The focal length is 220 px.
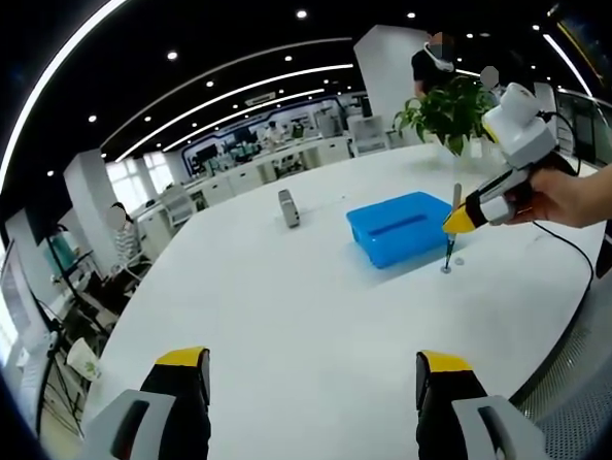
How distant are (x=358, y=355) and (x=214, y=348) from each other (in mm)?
196

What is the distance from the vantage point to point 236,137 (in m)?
5.03

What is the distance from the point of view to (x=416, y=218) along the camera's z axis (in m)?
0.40

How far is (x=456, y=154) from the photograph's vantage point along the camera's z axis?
1.828ft

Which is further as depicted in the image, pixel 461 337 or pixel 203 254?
pixel 203 254

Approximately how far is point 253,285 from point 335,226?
0.706 feet

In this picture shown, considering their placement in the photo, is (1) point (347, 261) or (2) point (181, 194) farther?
(2) point (181, 194)

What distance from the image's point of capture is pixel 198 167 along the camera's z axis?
509.6cm

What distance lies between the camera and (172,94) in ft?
9.76

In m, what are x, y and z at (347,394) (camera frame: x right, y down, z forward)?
(0.038, 0.153, 0.159)

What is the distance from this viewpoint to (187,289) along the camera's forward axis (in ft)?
1.36

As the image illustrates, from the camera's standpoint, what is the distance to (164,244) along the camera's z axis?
2719mm

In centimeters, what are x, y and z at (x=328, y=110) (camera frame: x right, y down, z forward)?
(49.6, -286.3, 464.3)

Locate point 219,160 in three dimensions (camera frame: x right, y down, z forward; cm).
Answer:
(-220.5, -180.8, 508.6)

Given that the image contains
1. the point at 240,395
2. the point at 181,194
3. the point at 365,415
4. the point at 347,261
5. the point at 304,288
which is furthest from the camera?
the point at 181,194

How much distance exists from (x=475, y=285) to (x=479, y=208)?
0.11 meters

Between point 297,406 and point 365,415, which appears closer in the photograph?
point 365,415

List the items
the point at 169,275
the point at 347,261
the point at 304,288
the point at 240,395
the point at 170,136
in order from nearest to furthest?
the point at 240,395 → the point at 304,288 → the point at 347,261 → the point at 169,275 → the point at 170,136

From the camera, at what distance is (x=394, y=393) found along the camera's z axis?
145 millimetres

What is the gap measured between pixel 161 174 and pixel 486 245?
6.73 m

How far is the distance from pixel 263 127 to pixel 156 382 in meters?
5.68

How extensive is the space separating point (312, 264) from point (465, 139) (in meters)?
0.63

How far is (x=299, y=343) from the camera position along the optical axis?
9.11 inches
